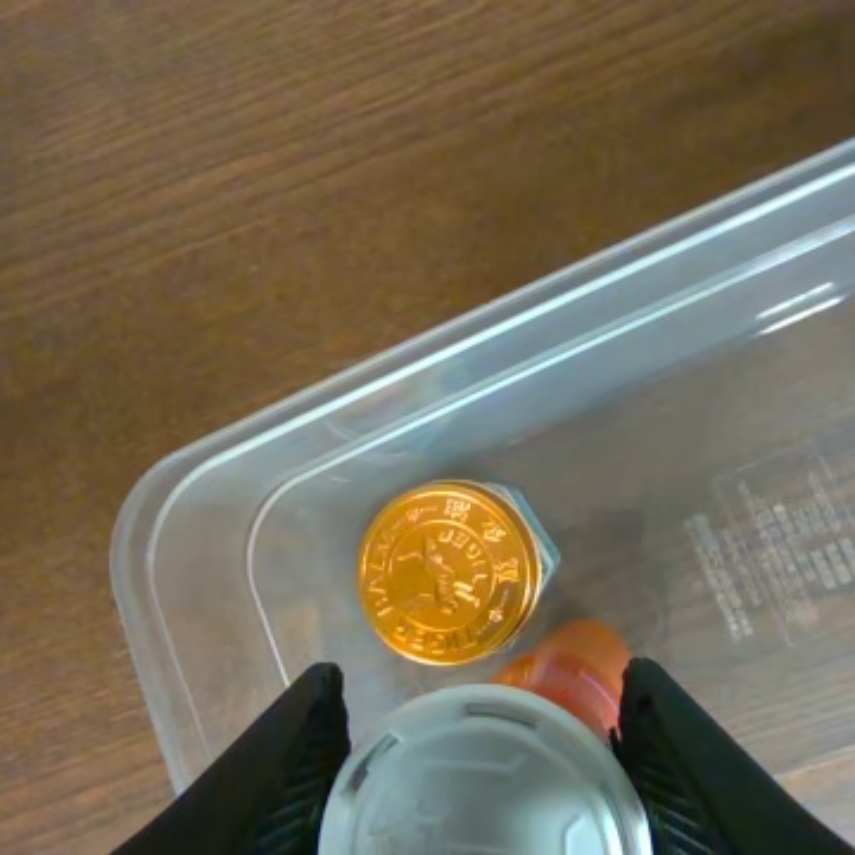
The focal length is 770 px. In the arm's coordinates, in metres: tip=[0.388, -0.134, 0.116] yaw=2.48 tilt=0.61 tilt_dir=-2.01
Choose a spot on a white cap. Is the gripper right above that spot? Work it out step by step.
White cap: at (480, 775)
Where the gripper would land: (483, 701)
Offset right in the image ≈ 0.003 m
Offset up in the image ≈ -0.004 m
Image right, in the arm's axes = (cos(yaw), sin(yaw)) = (cos(2.48), sin(2.48)) = (-0.789, 0.614)
Image up, in the arm's axes = (-sin(yaw), cos(yaw)) = (-0.614, -0.789)
Move = offset right × image right + offset up × image up = 0.003 × (-0.789, 0.614) + (-0.004) × (-0.614, -0.789) = (0.000, 0.005) m
New position = tip + move = (0.388, -0.134) + (0.000, 0.005) = (0.388, -0.129) m
Distance to move = √(0.000² + 0.005²) = 0.005 m
Lined up (within 0.02 m)? 0.005 < 0.02, so yes
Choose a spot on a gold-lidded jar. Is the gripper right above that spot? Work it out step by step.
Gold-lidded jar: at (454, 556)
Where the gripper would land: (483, 701)
Offset right in the image ≈ -0.016 m
Offset up in the image ≈ 0.016 m
Image right, in the arm's axes = (cos(yaw), sin(yaw)) = (cos(2.48), sin(2.48)) = (-0.789, 0.614)
Image up, in the arm's axes = (-sin(yaw), cos(yaw)) = (-0.614, -0.789)
Move = offset right × image right + offset up × image up = -0.016 × (-0.789, 0.614) + 0.016 × (-0.614, -0.789) = (0.003, -0.022) m
New position = tip + move = (0.388, -0.134) + (0.003, -0.022) = (0.391, -0.156) m
Distance to move = √(0.003² + (-0.022)²) = 0.022 m
Lined up (within 0.02 m)? 0.022 ≥ 0.02, so no
